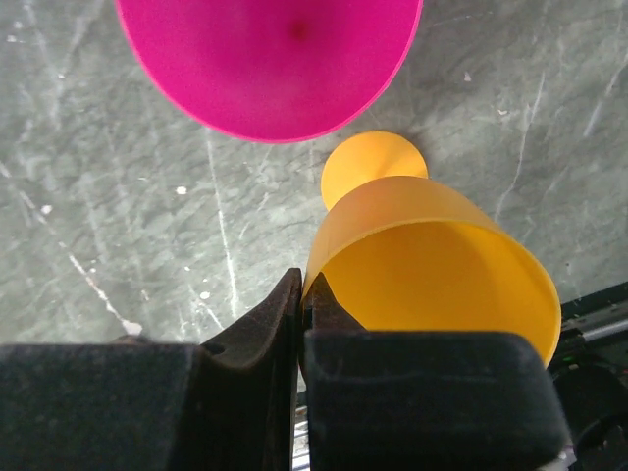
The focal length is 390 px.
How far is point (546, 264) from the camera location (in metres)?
0.318

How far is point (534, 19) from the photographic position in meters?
0.248

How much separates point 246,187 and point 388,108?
0.391 feet

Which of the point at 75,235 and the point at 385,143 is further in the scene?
the point at 75,235

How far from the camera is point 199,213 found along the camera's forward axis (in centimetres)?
30.4

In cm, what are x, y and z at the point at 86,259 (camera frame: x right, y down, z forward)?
(-19.7, 2.3, 32.2)

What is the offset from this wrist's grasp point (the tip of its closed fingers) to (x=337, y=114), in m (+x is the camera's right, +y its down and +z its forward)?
(0.008, -0.055, -0.026)

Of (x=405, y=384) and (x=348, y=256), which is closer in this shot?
(x=405, y=384)

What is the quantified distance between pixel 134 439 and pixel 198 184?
0.925 feet

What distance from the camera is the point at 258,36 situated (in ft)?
0.605

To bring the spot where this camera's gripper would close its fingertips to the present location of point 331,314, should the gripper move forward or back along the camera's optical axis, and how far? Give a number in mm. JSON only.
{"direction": "back", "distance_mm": 51}

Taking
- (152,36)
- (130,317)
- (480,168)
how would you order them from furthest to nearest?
(130,317), (480,168), (152,36)

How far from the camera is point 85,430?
0.029 metres

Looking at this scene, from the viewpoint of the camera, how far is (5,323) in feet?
1.145

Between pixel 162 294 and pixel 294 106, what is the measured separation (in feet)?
0.815

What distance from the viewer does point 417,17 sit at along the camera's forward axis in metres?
0.104

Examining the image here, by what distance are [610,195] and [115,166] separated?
1.245ft

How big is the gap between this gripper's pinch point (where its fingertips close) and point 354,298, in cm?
3.5

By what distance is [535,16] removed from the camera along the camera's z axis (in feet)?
0.811

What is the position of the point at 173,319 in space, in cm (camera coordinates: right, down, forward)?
(-13.3, 7.8, 34.5)

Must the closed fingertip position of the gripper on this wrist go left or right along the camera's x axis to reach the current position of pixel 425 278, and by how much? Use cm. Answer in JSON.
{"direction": "right", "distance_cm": 5.2}

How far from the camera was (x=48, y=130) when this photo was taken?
11.00 inches

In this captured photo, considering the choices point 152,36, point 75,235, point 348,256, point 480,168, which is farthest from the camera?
point 75,235

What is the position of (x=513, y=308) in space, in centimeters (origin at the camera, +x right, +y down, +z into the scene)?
(7.1, 2.8, 14.2)

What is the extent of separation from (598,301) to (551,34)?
0.744 ft

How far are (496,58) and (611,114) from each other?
0.095 meters

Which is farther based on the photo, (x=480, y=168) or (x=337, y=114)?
(x=480, y=168)
